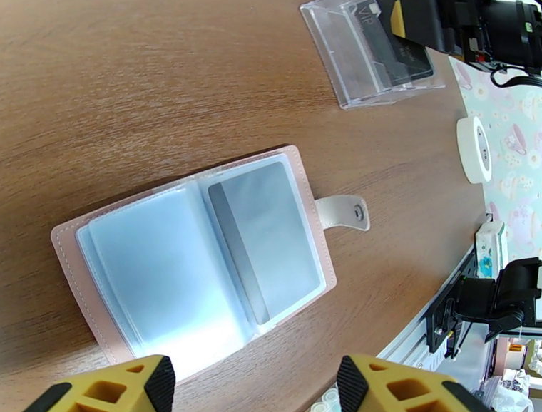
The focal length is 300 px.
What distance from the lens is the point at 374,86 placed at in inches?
8.88

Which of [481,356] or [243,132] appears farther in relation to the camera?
[481,356]

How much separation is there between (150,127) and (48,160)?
0.058 meters

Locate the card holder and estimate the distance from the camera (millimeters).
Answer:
(153, 264), 132 millimeters

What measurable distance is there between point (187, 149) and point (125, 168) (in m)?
0.036

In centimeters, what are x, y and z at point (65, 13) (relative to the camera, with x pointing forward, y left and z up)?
(11.4, 12.1, 11.8)

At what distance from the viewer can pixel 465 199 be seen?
0.402 metres

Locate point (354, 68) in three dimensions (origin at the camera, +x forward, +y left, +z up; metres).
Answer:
(0.233, -0.073, 0.120)

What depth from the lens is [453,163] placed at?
38.1cm

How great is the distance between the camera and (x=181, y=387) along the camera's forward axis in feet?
0.468

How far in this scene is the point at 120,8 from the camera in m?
0.135

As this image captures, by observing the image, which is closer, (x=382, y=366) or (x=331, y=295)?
(x=382, y=366)

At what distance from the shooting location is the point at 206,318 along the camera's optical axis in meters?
0.145

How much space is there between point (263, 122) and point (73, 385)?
173 millimetres

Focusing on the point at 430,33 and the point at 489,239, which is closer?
the point at 430,33

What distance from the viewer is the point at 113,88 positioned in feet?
0.443

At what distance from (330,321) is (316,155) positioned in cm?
12.2

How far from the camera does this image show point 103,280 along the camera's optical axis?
119 millimetres
